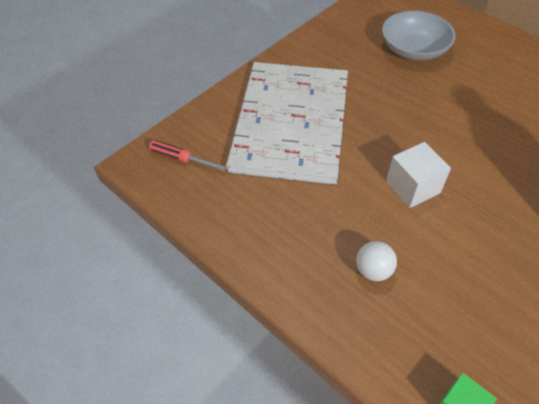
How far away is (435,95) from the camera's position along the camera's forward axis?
683 mm

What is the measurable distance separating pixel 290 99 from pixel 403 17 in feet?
0.780

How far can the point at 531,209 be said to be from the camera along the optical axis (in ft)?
1.872

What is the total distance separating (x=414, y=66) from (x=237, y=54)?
56.14 inches

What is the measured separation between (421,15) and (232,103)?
318 millimetres

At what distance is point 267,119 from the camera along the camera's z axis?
0.644m

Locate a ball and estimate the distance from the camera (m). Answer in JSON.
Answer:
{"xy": [376, 261], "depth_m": 0.492}

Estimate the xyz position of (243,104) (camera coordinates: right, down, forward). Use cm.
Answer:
(-3.3, -12.7, 66.0)

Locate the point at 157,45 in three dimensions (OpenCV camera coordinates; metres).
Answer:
(-0.459, -0.646, 2.087)

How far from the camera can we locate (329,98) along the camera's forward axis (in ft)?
2.185

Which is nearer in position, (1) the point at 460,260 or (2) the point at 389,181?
(1) the point at 460,260

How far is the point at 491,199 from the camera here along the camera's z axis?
580 millimetres

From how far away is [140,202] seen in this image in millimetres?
584

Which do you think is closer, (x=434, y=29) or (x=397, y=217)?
(x=397, y=217)

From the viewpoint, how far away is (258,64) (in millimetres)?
708

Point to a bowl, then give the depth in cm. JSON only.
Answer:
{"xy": [418, 34], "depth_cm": 75.5}

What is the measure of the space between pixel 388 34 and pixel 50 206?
4.106 ft

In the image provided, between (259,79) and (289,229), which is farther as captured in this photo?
(259,79)

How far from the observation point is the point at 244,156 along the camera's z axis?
23.90 inches
